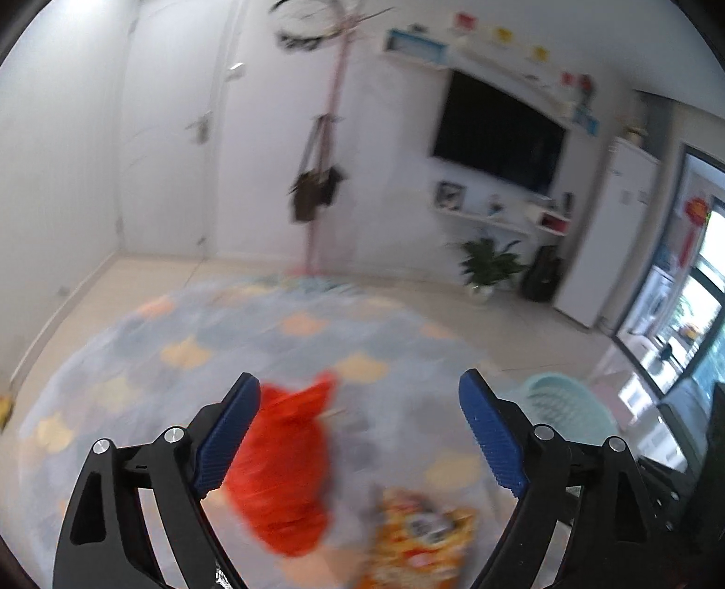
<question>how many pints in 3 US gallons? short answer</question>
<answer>24 pints</answer>
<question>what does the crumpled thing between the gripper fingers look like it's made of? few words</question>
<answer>Thin plastic</answer>
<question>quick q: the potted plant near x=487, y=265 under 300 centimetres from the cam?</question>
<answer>Yes</answer>
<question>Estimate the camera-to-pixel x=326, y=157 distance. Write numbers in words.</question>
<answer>One hundred thirty-two centimetres</answer>
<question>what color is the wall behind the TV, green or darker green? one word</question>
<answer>White</answer>
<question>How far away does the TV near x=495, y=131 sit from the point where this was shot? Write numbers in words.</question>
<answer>One hundred forty-eight centimetres</answer>
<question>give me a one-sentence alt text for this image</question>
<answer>A gripper reaches over a table with a patterned cover in a bright living room with a wall-mounted TV.</answer>
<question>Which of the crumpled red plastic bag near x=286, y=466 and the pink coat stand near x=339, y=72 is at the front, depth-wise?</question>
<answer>The crumpled red plastic bag</answer>
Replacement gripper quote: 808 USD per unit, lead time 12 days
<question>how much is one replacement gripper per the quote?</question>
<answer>One replacement gripper costs 808 USD.</answer>
